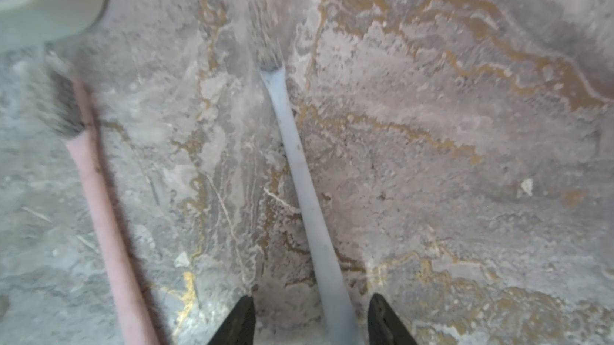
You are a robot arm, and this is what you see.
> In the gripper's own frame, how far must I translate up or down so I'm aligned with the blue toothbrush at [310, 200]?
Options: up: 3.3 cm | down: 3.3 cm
up: 3.3 cm
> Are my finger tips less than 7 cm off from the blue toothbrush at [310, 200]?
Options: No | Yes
Yes
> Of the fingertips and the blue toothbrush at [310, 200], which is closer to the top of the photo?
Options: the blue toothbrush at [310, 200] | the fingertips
the blue toothbrush at [310, 200]
